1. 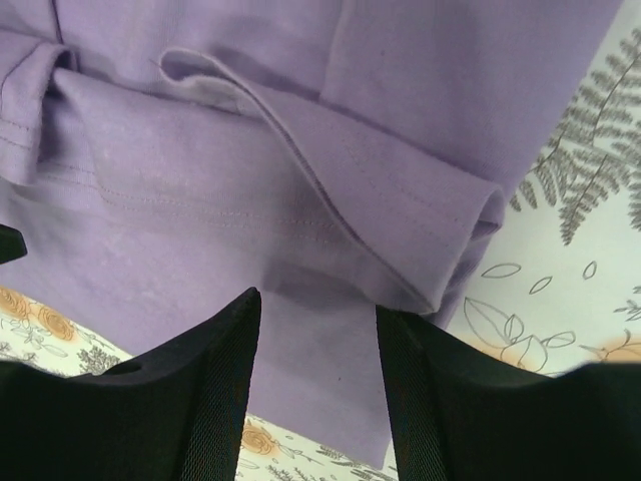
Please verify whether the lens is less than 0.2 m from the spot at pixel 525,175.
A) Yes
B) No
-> A
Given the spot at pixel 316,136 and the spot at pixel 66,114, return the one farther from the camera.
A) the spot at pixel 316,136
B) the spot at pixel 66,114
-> B
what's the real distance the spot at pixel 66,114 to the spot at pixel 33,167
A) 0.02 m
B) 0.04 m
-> A
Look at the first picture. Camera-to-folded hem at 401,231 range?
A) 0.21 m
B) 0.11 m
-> B
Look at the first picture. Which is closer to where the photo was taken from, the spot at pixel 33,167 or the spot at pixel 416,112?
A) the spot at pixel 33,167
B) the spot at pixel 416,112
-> B
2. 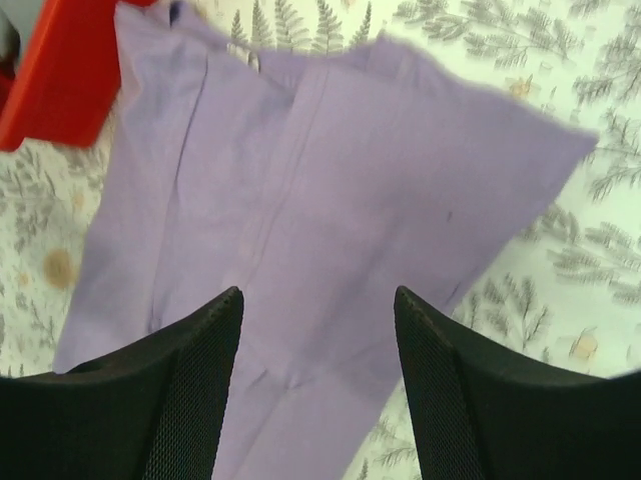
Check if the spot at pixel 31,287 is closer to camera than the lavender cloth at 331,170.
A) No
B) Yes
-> A
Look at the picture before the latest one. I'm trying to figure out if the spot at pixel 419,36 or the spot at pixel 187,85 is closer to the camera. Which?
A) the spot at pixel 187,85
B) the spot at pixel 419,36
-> B
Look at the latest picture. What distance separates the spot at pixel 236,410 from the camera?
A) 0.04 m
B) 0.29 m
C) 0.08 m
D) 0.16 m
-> B
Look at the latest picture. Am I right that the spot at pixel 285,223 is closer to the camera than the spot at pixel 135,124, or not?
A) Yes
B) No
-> A
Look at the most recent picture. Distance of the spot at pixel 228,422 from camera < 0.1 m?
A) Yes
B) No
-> B
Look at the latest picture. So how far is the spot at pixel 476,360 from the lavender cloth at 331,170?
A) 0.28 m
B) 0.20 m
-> B
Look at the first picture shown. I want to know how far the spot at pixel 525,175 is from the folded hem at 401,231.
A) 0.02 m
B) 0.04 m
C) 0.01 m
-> B
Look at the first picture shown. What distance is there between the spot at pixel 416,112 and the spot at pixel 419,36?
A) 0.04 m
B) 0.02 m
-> B
